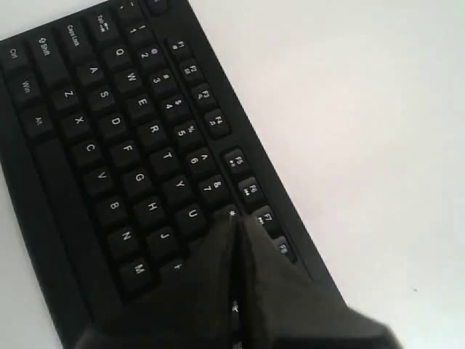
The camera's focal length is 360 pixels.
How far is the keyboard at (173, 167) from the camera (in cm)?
20.4
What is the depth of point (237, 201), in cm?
20.3
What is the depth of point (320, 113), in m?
0.245
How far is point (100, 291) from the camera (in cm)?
18.8
